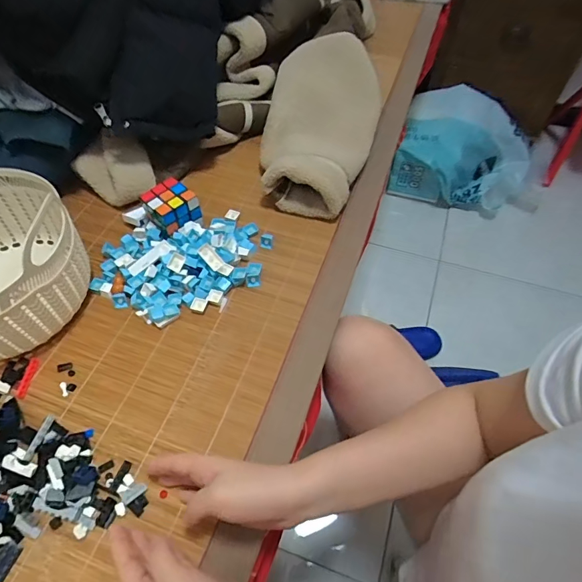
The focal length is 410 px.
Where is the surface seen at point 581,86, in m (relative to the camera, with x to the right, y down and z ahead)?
(0.941, -0.661, 1.334)

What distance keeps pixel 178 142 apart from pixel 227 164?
0.323ft

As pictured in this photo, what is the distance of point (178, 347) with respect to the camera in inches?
20.21

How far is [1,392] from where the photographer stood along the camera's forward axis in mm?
474

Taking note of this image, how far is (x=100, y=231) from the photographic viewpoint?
0.628 metres

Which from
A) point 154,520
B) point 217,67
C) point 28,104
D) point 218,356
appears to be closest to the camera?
point 154,520

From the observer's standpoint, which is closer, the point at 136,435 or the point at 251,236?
the point at 136,435

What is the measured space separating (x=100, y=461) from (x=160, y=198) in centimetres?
34.3

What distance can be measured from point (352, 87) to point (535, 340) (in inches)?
29.39

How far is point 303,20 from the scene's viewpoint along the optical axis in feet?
2.755

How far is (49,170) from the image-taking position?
633 mm

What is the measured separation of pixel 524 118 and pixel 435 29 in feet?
1.612

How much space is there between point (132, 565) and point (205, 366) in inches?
8.26

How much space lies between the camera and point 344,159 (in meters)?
0.663

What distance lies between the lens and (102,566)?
0.384 meters

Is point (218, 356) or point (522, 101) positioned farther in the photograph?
point (522, 101)

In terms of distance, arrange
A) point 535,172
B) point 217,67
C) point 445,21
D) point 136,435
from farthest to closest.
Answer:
point 535,172
point 445,21
point 217,67
point 136,435

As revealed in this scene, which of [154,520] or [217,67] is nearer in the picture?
[154,520]

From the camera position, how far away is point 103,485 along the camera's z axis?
420 millimetres

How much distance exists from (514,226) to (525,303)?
0.337 meters

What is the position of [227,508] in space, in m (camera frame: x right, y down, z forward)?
(-0.050, 0.172, 0.326)

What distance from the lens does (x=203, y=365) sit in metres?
0.498

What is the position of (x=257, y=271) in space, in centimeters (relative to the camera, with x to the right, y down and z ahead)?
(-4.6, -2.7, 56.5)
